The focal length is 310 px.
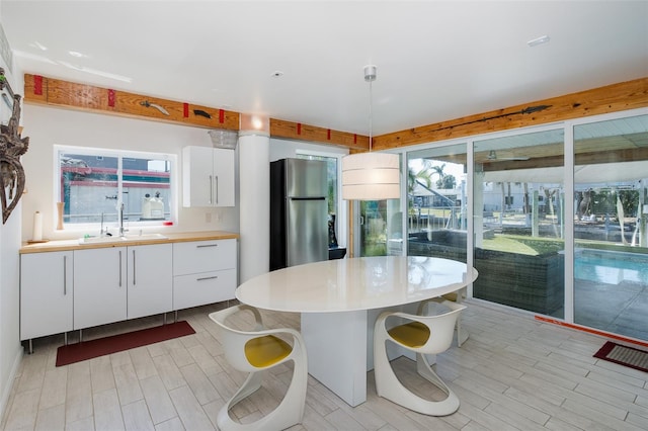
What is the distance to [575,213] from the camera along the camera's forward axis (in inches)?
128

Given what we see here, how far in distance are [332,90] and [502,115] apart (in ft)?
7.01

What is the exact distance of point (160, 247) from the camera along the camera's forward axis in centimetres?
327

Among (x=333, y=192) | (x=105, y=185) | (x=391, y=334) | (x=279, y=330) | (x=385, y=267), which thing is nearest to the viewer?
(x=279, y=330)

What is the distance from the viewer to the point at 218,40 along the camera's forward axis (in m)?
2.20

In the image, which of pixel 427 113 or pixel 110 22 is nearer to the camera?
pixel 110 22

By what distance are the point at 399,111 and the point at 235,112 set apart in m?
2.03

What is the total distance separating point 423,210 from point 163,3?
157 inches

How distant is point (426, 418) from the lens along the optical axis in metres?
1.91

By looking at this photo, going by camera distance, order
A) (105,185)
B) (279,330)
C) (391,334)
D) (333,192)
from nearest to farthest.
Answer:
1. (279,330)
2. (391,334)
3. (105,185)
4. (333,192)

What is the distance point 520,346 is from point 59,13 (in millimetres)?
4291

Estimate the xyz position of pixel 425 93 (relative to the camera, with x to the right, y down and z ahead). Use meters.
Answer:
(1.05, -1.26, 3.24)

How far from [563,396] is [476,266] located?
2078 millimetres

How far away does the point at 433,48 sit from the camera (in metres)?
2.29

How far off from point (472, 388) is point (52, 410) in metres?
2.76

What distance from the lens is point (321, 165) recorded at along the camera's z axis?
14.5ft

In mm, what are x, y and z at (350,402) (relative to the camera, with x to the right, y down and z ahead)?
(171, 1194, 2012)

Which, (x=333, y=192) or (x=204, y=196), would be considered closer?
(x=204, y=196)

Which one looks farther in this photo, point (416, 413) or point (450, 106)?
point (450, 106)

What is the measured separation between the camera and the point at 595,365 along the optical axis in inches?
99.3

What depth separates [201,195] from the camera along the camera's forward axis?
3.71m

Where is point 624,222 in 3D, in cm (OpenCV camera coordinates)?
(284, 6, 298)

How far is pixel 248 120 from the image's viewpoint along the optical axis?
12.9 ft
